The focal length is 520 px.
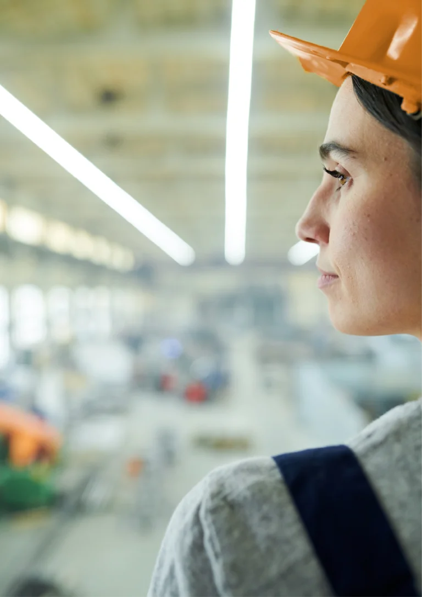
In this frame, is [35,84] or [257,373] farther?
[257,373]

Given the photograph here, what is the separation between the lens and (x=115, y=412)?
31.9 ft

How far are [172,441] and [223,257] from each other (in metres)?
16.0

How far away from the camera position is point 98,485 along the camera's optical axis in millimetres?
6625

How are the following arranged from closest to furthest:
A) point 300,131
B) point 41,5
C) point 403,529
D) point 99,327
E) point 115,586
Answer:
1. point 403,529
2. point 41,5
3. point 115,586
4. point 300,131
5. point 99,327

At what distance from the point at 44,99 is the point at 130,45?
6.06 ft

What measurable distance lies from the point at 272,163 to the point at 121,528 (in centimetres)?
603

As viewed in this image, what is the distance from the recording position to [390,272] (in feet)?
1.96

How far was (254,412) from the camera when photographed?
10.2m

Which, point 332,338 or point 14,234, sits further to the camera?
point 332,338

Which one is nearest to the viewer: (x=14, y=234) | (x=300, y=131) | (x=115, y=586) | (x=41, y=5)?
(x=41, y=5)

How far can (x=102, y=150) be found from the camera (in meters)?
7.62

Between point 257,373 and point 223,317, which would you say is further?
point 223,317

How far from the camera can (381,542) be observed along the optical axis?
1.46ft

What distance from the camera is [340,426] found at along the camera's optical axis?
20.9 feet

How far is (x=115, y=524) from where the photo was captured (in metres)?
5.71

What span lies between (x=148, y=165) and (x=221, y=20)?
4.95 m

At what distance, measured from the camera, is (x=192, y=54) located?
4.27m

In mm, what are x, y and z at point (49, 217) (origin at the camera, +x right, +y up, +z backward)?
(-3839, 1943, -12312)

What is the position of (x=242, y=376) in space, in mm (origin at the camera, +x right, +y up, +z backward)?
(857, -2161, -14273)

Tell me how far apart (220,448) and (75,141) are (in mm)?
4944

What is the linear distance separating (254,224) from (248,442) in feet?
25.5

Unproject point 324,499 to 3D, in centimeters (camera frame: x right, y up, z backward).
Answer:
(10, -18, -46)
